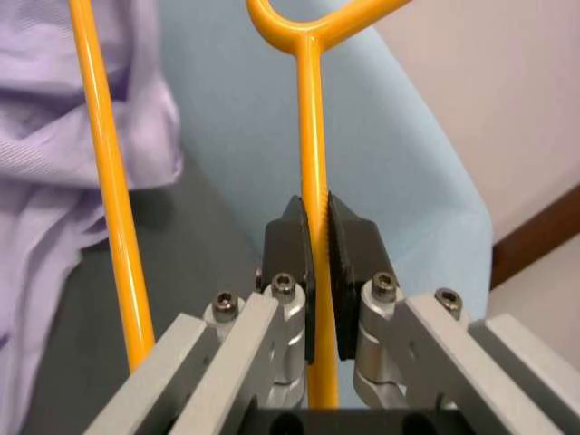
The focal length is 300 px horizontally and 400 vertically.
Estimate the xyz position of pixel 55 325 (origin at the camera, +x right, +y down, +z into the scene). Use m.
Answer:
(-0.234, 0.081, 0.294)

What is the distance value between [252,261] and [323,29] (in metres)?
0.480

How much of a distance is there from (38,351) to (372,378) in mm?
316

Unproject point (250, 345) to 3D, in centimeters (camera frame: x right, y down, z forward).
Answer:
(-0.9, 2.2, 6.8)

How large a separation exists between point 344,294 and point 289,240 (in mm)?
26

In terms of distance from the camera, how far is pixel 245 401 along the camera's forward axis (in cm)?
6.2

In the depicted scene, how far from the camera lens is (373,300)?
0.291ft

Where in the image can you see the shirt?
[54, 135]

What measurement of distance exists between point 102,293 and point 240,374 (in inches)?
13.64

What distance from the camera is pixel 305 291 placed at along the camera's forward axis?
9.4cm

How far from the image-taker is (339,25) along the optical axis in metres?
0.143

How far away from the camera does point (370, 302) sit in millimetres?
88

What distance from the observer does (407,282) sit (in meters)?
0.492

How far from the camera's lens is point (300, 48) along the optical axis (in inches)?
5.53

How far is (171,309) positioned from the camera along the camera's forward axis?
393 millimetres
